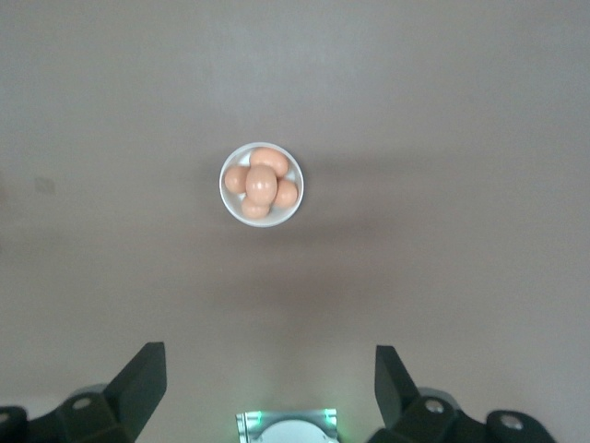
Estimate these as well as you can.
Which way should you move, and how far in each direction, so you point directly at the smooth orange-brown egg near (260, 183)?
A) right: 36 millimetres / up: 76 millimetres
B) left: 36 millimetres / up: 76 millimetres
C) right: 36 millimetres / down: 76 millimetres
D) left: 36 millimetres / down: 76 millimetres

B) left: 36 millimetres / up: 76 millimetres

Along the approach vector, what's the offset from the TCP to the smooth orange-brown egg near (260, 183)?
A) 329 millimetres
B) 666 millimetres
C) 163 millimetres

A) 329 millimetres

